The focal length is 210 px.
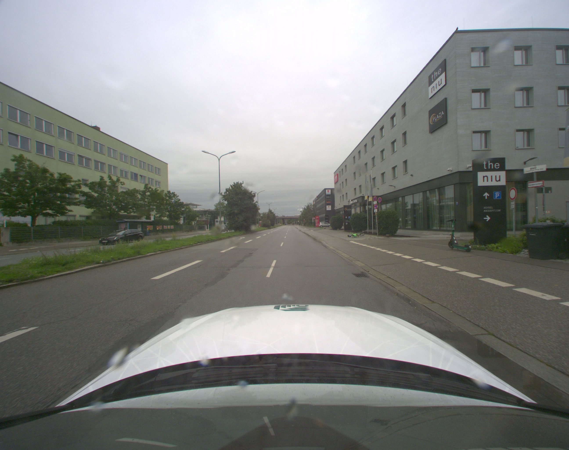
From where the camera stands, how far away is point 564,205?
52.6ft

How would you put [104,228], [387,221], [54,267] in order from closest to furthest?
1. [54,267]
2. [387,221]
3. [104,228]

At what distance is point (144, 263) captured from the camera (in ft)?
28.9

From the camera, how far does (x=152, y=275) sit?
6453 millimetres

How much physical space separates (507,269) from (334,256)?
18.0 ft

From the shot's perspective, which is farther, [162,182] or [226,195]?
[162,182]

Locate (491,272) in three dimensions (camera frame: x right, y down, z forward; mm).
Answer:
(5049, 1200, 5292)

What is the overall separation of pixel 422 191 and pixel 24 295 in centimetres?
2559

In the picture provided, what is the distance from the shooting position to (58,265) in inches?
291

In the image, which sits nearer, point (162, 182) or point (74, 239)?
point (74, 239)

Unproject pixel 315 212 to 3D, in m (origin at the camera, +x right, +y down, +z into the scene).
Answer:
(9.66, -3.93, 75.19)

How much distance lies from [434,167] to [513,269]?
16.5 metres

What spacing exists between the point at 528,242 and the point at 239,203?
3052cm

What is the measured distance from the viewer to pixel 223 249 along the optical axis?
504 inches

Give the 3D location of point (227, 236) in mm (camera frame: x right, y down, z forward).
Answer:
(-6861, 1424, 23871)

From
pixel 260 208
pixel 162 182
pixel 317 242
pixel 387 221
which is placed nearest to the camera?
pixel 317 242

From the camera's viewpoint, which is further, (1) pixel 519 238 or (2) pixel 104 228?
(2) pixel 104 228

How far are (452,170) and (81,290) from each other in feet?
72.6

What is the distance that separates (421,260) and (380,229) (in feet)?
41.8

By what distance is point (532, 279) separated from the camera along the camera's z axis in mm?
4563

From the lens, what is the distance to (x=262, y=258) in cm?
931

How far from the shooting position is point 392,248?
1046 centimetres

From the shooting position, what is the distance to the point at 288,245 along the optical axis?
14973 mm
